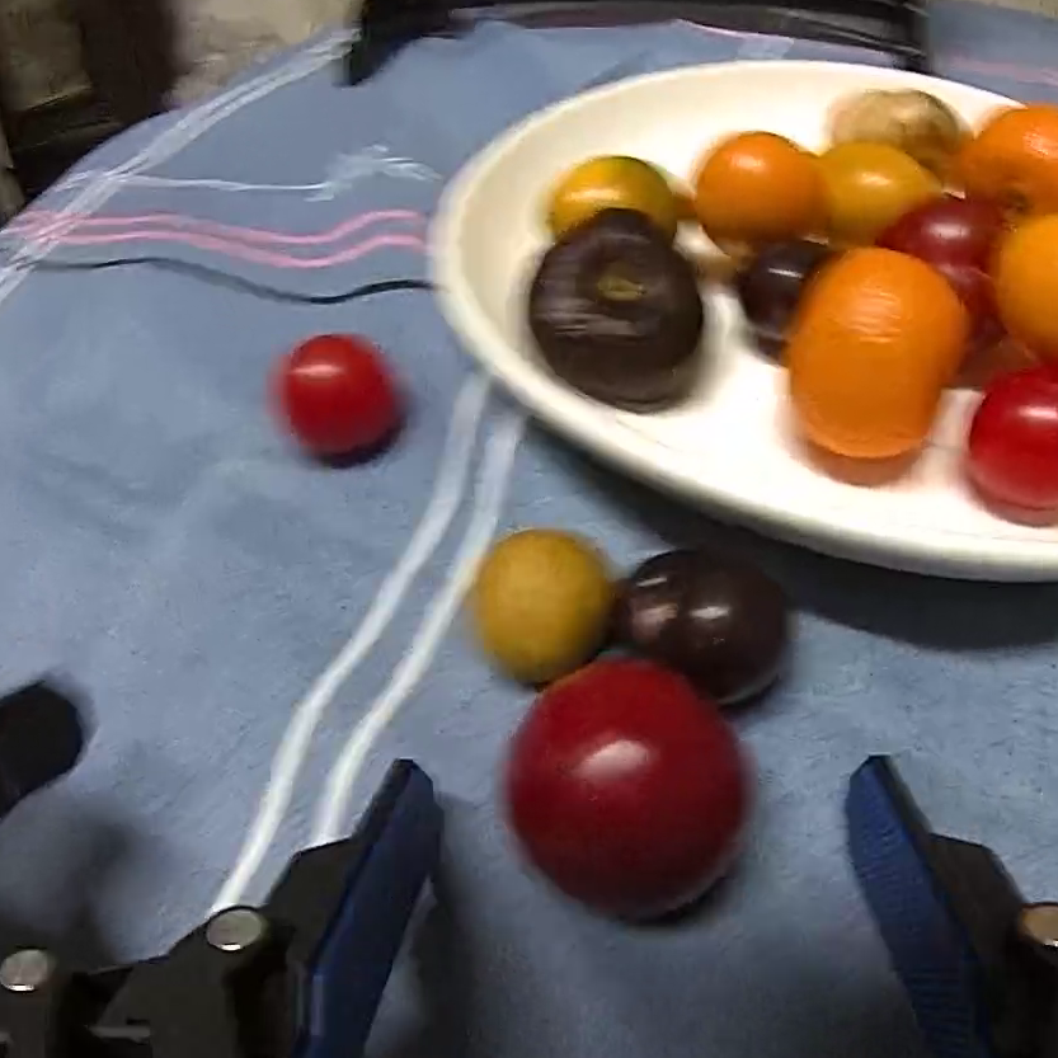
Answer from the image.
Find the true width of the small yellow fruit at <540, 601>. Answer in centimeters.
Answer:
My estimate is 2.5 cm.
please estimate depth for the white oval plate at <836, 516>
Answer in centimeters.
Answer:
I'd say 12.3 cm.
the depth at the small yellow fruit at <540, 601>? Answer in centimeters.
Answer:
Approximately 13.5 cm.
